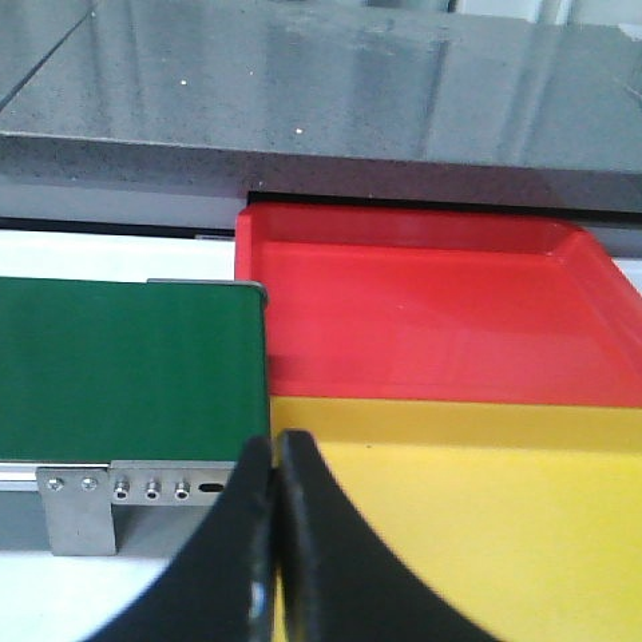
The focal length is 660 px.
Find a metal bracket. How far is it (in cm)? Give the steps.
Location: (74, 494)
Edges: (46, 513), (110, 507)
Apparent span = sqrt((110 - 46)^2 + (513 - 507)^2) = 64 px
Physical span ≈ 3.2 cm
Depth = focal length * physical span / apparent span = 660 * 3.2 / 64 = 33.0 cm
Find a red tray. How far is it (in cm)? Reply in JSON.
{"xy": [399, 304], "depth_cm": 55.0}
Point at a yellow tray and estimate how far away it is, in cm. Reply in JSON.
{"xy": [553, 520], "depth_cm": 38.5}
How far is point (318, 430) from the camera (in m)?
0.419
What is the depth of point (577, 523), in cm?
38.4
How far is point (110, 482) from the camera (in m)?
0.315
